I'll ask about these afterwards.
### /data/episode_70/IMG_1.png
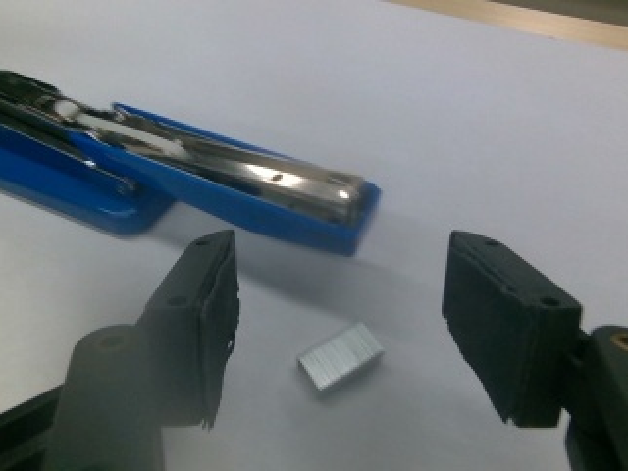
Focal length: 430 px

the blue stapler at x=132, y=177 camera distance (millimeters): 157
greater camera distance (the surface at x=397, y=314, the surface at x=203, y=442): surface at x=397, y=314
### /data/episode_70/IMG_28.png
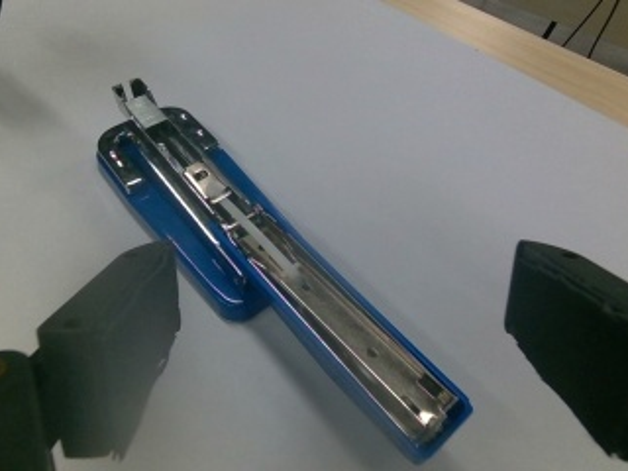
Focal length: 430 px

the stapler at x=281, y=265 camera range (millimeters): 158
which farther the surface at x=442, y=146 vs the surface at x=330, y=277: surface at x=442, y=146
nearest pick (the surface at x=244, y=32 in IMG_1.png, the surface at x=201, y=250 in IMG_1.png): surface at x=201, y=250 in IMG_1.png
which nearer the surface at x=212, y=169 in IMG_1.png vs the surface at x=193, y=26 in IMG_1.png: surface at x=212, y=169 in IMG_1.png
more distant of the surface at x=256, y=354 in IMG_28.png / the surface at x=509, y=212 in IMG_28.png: surface at x=509, y=212 in IMG_28.png
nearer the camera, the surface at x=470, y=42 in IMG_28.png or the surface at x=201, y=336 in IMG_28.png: surface at x=201, y=336 in IMG_28.png
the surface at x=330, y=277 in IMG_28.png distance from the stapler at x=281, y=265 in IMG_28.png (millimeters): 19
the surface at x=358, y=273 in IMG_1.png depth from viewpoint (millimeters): 158
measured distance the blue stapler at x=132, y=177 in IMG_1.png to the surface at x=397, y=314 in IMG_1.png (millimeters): 108
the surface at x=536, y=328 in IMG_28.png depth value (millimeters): 88
